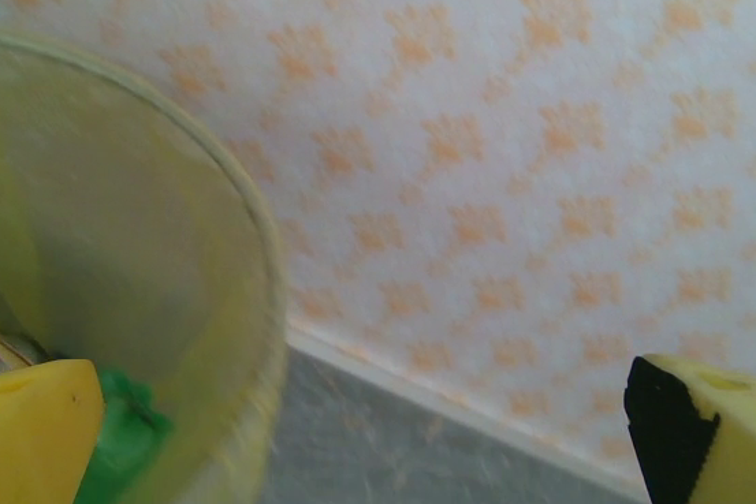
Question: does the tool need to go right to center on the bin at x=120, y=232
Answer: No

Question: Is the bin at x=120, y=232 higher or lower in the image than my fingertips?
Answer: Higher

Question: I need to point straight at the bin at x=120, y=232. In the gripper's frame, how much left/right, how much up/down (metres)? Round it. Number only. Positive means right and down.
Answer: -0.15, 0.10

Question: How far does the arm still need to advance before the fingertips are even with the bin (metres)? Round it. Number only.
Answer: 0.22

